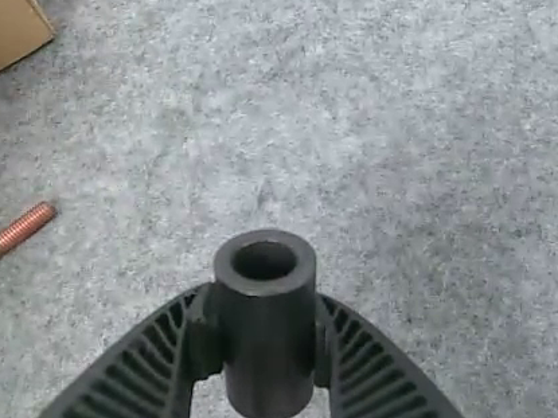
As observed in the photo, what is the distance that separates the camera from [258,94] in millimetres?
297

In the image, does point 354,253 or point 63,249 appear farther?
point 63,249

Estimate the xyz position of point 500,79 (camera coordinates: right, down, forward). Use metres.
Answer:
(0.102, -0.059, 0.275)

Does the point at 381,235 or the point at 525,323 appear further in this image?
the point at 381,235

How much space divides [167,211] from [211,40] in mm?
98

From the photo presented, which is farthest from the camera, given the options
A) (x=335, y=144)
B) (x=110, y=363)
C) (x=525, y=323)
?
(x=335, y=144)

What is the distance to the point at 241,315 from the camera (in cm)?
11.5

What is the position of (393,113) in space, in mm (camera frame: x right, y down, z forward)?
(53, -44, 278)

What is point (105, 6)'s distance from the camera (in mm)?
343

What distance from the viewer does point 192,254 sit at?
0.266 meters

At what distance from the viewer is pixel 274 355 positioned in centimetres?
12.0

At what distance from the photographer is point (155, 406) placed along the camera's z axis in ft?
0.314

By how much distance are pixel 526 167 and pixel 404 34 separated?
91 millimetres

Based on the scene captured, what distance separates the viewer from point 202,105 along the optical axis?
0.985 ft

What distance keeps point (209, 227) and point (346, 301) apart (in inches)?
2.76

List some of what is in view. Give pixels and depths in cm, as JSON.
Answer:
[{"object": "black sleeve", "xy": [265, 329], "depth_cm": 11.6}]

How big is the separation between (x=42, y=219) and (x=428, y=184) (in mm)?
174

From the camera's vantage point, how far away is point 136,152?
29.5 centimetres
